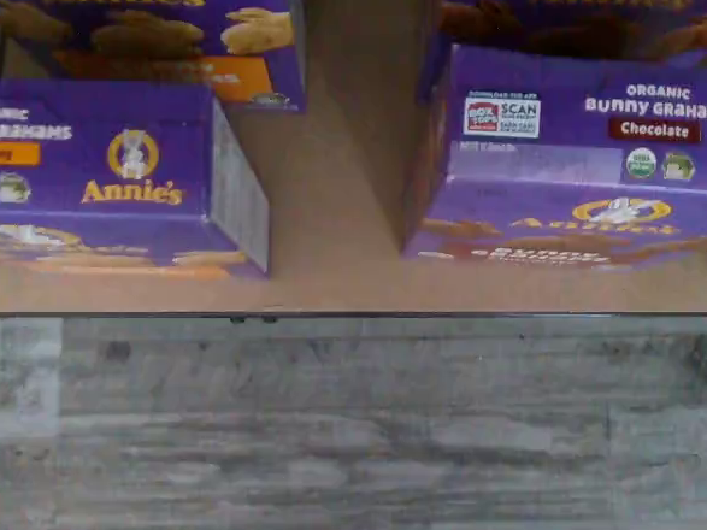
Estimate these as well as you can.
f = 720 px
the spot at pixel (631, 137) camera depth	23.8 cm
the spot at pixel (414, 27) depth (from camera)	45.7 cm
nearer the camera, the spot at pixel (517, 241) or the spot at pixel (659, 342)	the spot at pixel (517, 241)
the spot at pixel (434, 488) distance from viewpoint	48.8 cm
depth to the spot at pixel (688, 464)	49.2 cm
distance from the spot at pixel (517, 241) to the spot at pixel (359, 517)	24.3 cm
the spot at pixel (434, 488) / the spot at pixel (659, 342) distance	18.6 cm
